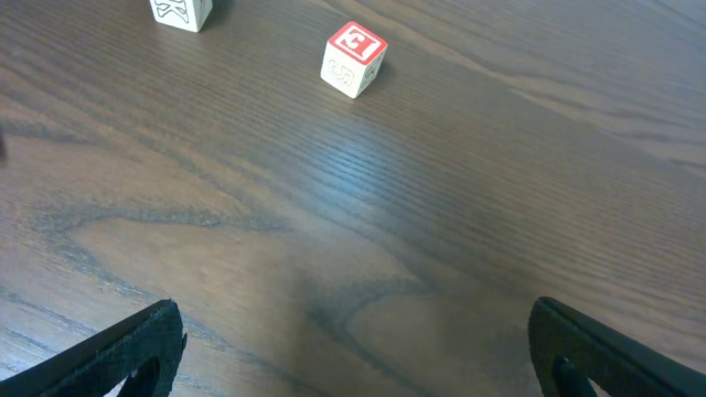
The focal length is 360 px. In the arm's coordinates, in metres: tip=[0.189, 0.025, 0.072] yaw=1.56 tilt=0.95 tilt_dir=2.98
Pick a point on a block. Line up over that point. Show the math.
Block: at (356, 49)
Where the gripper would land: (311, 356)
Offset right in the picture: about 0.012 m
Offset up in the picture: about 0.171 m
Picture right, in the arm's axes = (cos(yaw), sin(yaw)) = (cos(1.56), sin(1.56)) = (0.011, 1.000)
Picture up, in the arm's axes = (-sin(yaw), cos(yaw)) = (-1.000, 0.011)
Move = offset right * picture right + offset up * picture up = 0.012 * (0.011, 1.000) + 0.171 * (-1.000, 0.011) = (-0.171, 0.014) m
Target = tip + move = (0.189, 0.025) + (-0.171, 0.014) = (0.018, 0.039) m
Distance to move = sqrt((-0.171)^2 + 0.014^2) = 0.172 m
Lined up to begin with (within 0.02 m)? 0.172 >= 0.02, so no
